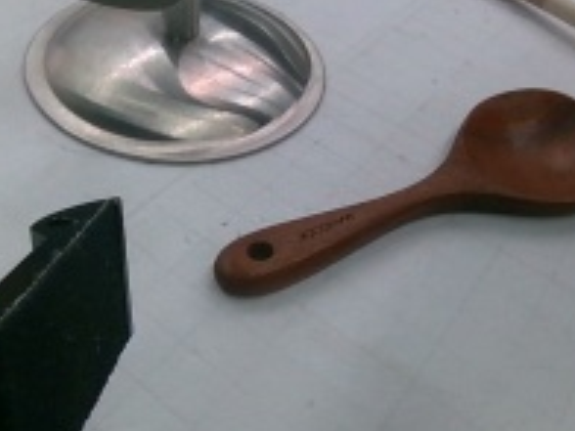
Measured from the camera, pixel column 133, row 429 is 0.199 metres away.
The z-distance from the camera to pixel column 547, row 303 is 0.252 metres.
Pixel column 77, row 80 sits 0.302 metres from the camera.
The scene depth at pixel column 22, row 148 is 0.273 metres.
Pixel column 77, row 347 appears at a camera distance of 0.084 metres.
